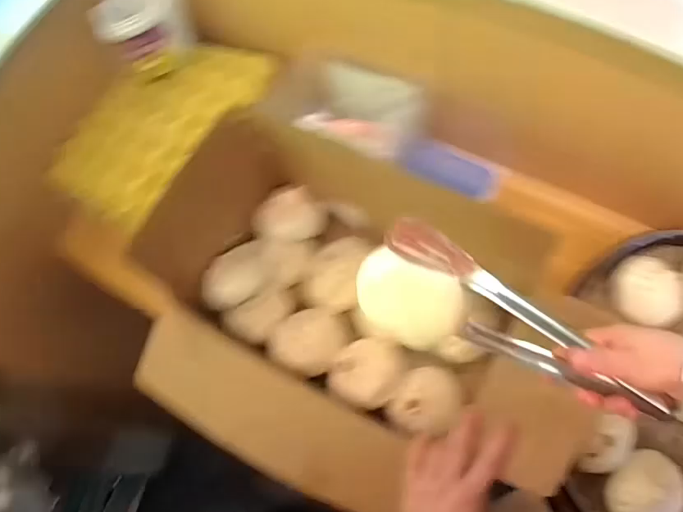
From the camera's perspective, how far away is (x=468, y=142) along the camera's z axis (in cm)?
66.8

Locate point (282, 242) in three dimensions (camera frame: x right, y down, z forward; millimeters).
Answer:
(-73, -17, 621)

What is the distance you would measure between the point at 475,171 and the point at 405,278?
1.190ft

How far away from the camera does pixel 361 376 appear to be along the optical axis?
21.44 inches

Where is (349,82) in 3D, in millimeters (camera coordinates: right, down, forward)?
(2, -230, 647)

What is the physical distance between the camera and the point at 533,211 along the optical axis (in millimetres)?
656

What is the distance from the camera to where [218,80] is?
0.675m

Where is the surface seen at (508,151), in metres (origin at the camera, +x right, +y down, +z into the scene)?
(0.221, -0.144, 0.645)

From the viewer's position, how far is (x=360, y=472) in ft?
1.515

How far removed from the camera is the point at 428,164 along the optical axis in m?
0.648

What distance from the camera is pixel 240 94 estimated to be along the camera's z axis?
66.8cm

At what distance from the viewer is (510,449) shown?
1.360ft

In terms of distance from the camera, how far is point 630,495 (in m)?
0.400
